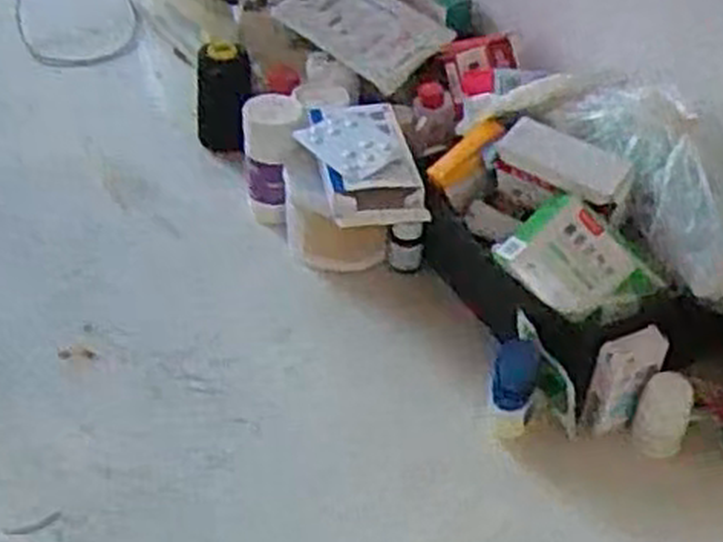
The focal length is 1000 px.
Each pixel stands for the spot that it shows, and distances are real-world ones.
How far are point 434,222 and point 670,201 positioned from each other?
0.638ft

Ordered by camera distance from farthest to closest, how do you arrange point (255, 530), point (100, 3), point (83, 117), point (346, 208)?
1. point (100, 3)
2. point (83, 117)
3. point (346, 208)
4. point (255, 530)

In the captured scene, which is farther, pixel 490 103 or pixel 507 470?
pixel 490 103

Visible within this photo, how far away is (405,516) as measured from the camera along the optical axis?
0.678m

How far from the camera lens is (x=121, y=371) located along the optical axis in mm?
784

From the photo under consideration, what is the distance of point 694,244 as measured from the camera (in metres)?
0.681

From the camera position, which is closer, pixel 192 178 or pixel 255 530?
pixel 255 530

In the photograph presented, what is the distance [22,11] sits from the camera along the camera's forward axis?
1224 millimetres

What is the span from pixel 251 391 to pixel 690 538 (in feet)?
1.098

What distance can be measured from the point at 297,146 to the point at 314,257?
0.098 metres

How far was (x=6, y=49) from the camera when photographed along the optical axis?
117.7 cm

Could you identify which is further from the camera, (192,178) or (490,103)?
(192,178)

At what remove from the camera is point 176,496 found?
69.7 cm

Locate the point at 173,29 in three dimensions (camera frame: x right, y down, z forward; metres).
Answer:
(-0.219, -0.283, 1.182)

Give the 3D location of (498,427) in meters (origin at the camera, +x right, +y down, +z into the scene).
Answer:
(0.100, 0.114, 0.721)

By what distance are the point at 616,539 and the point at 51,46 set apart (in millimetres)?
866

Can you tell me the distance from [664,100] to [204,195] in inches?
17.57

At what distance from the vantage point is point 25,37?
1200 mm

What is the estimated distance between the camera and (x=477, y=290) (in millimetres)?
815

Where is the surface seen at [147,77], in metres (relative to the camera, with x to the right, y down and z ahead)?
(-0.244, -0.222, 1.158)

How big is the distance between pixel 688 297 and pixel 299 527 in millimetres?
313

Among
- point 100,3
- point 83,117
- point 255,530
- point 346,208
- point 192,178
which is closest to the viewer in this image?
point 255,530

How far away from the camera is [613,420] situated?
2.354ft
